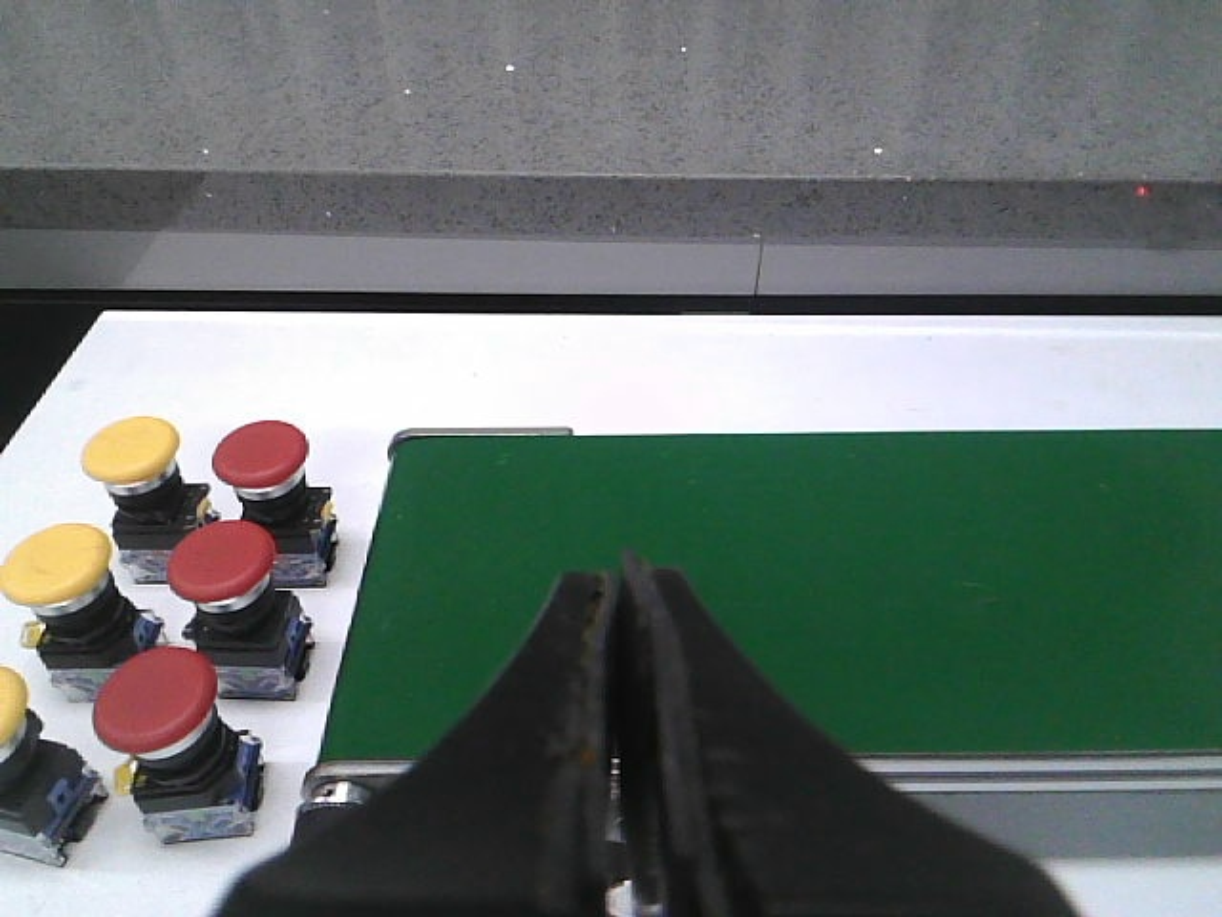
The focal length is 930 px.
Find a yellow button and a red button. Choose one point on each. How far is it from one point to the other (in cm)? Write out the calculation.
Yellow button: at (128, 449), depth ≈ 39.0 cm
Red button: at (155, 702), depth ≈ 30.5 cm
Difference across the image ≈ 9.4 cm
Depth difference = 39.0 - 30.5 = 8.5 cm
Total distance = √(difference across the image² + depth difference²) = √(9.4² + 8.5²) = 12.7 cm
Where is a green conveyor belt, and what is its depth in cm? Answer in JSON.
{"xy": [978, 593], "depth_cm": 34.2}
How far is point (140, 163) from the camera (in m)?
0.54
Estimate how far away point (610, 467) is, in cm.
39.2
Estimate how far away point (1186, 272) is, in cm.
58.0
